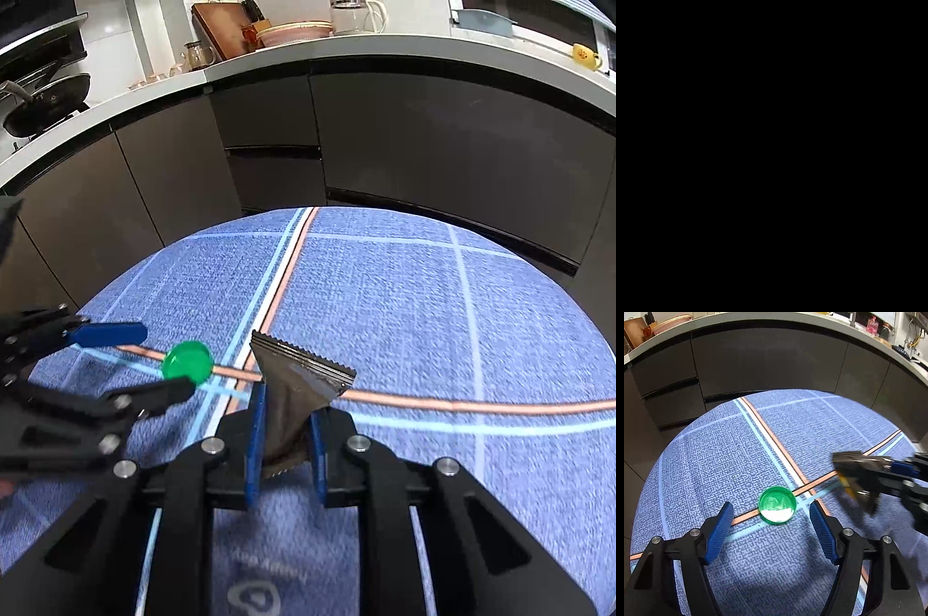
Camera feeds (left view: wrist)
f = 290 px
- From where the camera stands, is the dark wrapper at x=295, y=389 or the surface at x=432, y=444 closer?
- The dark wrapper at x=295, y=389.
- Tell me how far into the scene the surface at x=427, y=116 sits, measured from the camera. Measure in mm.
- Approx. 459 millimeters.
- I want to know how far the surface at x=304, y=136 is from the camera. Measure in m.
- Approx. 0.651 meters.
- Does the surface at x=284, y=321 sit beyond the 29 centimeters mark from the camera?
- No.
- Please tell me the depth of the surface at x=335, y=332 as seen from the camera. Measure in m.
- Approx. 0.197 meters.
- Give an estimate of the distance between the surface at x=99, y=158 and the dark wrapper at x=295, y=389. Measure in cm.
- Approx. 73.8 centimeters.
